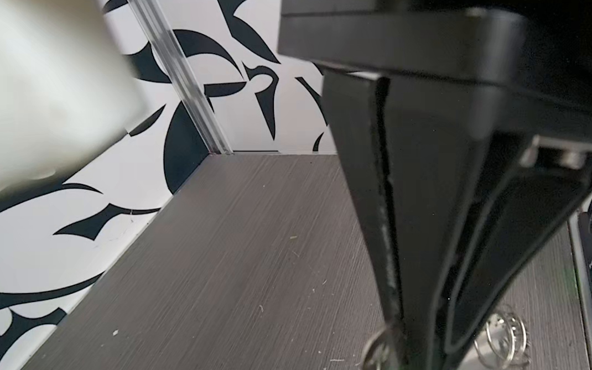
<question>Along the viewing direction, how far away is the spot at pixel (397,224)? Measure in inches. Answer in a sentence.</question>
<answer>It's 2.9 in away.</answer>
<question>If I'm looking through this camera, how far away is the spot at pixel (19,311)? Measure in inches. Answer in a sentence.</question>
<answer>It's 25.0 in away.</answer>
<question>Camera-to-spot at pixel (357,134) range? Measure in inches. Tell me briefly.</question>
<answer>Depth: 3.0 in.</answer>
